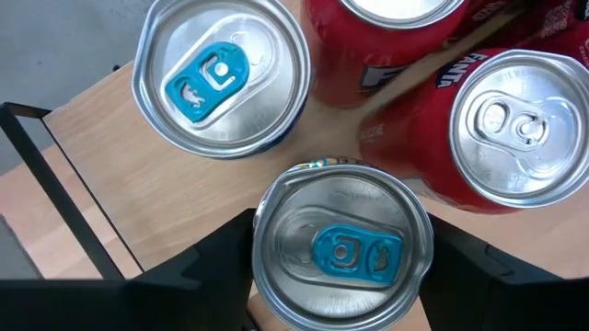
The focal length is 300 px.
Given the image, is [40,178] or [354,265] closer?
[354,265]

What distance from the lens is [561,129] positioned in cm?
10.1

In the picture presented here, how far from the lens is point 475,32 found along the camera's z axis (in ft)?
0.63

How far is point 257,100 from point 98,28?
145.6 centimetres

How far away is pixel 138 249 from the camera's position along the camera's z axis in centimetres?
22.6

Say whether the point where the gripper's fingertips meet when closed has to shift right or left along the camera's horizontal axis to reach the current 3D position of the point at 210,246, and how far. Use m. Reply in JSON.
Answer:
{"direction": "left", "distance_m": 0.032}

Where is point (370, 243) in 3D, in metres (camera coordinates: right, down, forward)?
(0.020, 0.021, 0.083)

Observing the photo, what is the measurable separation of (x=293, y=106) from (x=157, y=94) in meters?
0.04

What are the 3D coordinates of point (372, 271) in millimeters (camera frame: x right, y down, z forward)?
(21, 29, 83)

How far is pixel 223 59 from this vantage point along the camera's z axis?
8.6 cm

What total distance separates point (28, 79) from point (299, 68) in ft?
5.21

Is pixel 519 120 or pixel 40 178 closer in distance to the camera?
pixel 519 120

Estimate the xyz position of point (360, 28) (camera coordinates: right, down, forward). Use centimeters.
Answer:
(2.2, -4.9, 10.3)

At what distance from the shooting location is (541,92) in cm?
9.9

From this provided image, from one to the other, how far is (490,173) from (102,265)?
225mm

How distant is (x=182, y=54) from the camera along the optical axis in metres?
0.09

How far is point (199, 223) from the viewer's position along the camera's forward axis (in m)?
0.22

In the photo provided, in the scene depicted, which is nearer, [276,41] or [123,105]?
[276,41]

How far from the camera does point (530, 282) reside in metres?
0.05

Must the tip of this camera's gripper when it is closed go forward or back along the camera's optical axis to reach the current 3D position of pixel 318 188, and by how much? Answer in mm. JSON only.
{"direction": "back", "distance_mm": 24}

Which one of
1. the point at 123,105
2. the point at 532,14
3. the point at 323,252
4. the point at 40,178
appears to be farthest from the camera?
the point at 123,105

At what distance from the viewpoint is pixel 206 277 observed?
0.196 ft

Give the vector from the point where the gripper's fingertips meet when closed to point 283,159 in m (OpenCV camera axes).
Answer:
(-0.020, -0.026, 0.113)

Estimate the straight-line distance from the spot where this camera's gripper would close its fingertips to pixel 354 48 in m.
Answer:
0.07

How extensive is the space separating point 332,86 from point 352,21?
0.06 meters

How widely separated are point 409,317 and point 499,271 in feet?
1.22

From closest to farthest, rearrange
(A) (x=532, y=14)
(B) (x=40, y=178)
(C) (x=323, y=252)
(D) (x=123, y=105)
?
1. (C) (x=323, y=252)
2. (A) (x=532, y=14)
3. (B) (x=40, y=178)
4. (D) (x=123, y=105)
